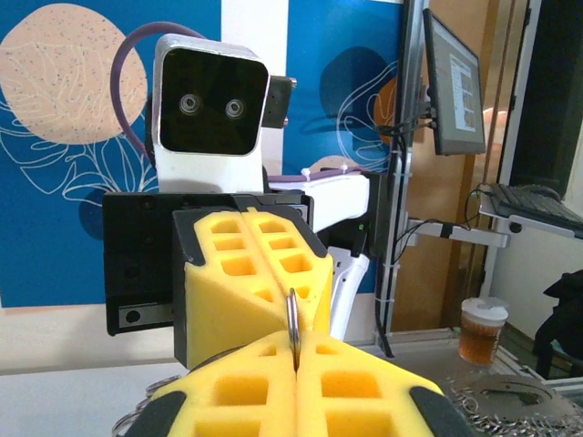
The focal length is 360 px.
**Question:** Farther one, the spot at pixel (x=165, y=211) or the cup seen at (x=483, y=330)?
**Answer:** the cup seen at (x=483, y=330)

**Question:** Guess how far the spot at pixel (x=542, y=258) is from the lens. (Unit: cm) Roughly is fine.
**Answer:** 214 cm

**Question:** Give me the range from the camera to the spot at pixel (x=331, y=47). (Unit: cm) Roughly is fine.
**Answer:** 70 cm

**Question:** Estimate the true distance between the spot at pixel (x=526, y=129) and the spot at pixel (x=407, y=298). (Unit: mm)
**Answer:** 1740 mm

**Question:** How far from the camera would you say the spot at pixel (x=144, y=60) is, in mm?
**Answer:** 642 mm

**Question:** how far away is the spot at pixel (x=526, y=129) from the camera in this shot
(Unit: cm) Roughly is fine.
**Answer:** 219 cm

